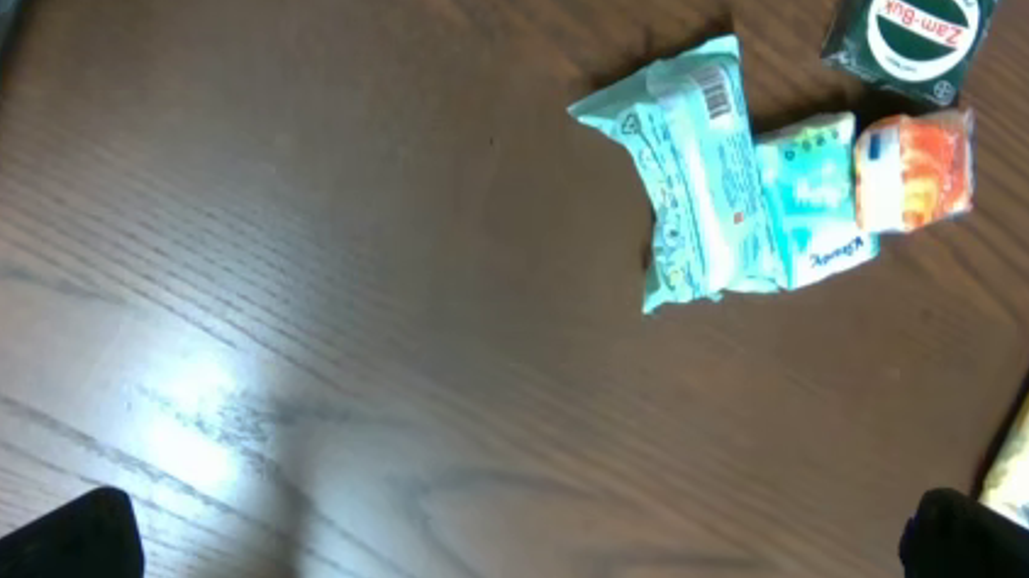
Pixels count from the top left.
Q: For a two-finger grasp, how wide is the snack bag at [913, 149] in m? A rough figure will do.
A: around 0.06 m
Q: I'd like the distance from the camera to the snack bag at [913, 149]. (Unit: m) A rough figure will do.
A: around 0.35 m
